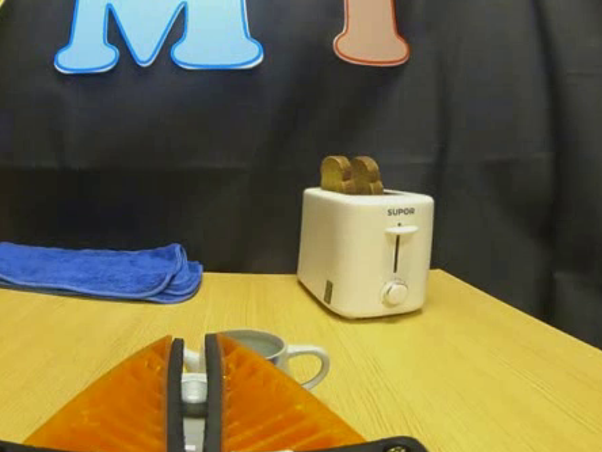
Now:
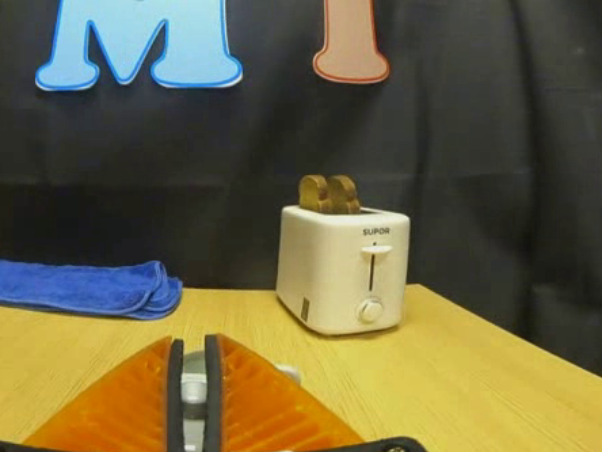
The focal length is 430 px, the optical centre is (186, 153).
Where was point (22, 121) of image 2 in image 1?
[41, 104]
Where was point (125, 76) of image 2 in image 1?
[145, 58]
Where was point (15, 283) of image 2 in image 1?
[34, 267]
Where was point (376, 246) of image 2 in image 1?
[401, 226]
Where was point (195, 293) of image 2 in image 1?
[216, 277]
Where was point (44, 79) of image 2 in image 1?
[63, 62]
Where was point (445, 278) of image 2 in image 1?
[466, 264]
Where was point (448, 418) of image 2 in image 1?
[475, 401]
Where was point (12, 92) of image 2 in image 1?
[31, 76]
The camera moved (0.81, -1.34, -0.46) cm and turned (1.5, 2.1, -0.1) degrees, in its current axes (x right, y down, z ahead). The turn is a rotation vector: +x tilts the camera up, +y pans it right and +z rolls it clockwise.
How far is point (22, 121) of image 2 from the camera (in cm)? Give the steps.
Same point in image 1: (41, 104)
Lens distortion: too large to triangulate
Depth ≈ 69.5 cm
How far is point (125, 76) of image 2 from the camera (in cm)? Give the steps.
Same point in image 1: (145, 58)
Lens distortion: too large to triangulate
Depth ≈ 69.1 cm
